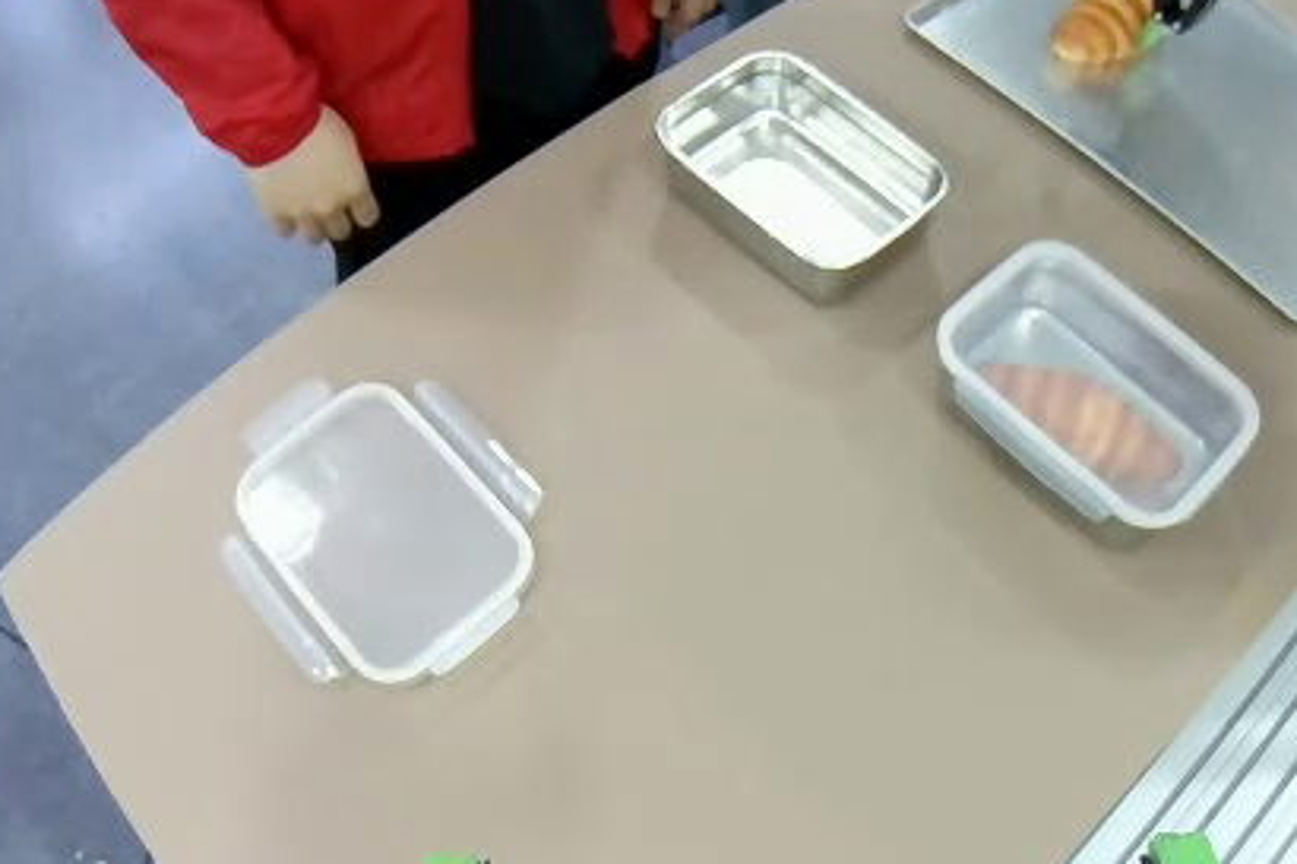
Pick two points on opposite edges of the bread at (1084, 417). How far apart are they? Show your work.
Physical size ≈ 11.8 cm
Edge pixels: (1022, 367), (1163, 480)
Apparent size = √((1163 - 1022)² + (480 - 367)²) = 181 px
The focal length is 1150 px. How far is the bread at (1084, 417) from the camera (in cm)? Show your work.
Depth = focal length · physical size / apparent size = 1150 · 11.8 / 181 = 75.0 cm
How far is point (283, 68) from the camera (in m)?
0.67
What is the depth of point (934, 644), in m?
0.67
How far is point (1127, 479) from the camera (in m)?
0.71
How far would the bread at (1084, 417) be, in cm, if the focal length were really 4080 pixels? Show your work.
Depth = focal length · physical size / apparent size = 4080 · 11.8 / 181 = 266.0 cm
